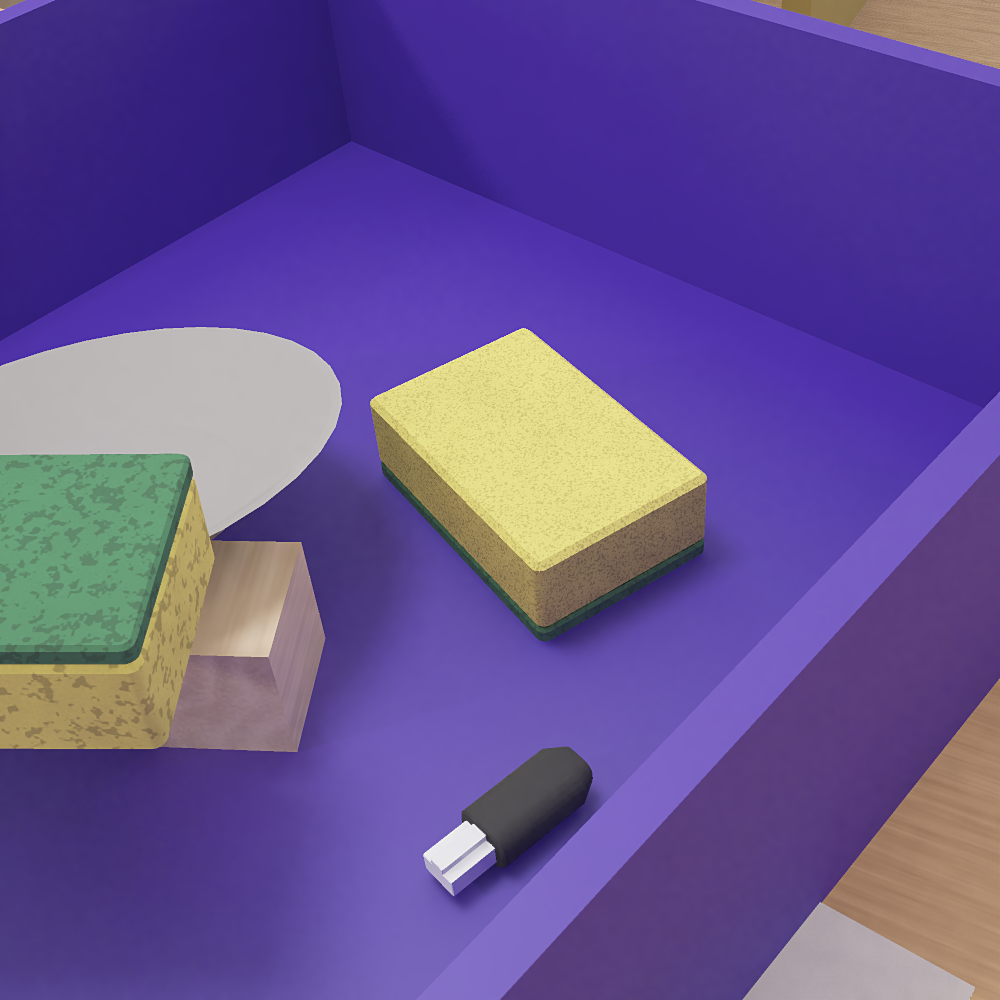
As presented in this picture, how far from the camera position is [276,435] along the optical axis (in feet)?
1.373

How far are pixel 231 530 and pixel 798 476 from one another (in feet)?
0.636

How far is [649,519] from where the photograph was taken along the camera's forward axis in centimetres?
40.5

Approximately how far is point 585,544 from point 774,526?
0.260 ft

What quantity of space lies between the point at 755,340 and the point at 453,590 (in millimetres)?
165

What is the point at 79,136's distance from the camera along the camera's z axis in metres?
0.536

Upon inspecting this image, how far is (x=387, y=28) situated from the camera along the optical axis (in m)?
0.582

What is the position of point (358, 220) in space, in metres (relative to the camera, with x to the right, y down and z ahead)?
(-0.063, -0.124, 0.595)

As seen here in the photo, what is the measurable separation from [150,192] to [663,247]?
0.219 meters

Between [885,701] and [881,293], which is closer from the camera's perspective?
[885,701]

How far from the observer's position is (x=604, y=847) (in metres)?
0.226

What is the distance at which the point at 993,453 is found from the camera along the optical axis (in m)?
0.288

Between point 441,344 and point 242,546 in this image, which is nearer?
point 242,546

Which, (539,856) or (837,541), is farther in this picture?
(837,541)

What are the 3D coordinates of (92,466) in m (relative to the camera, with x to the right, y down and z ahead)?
(-0.096, -0.008, 0.315)

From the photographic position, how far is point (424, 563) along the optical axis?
0.440 m

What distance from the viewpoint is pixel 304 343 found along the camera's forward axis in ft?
1.746
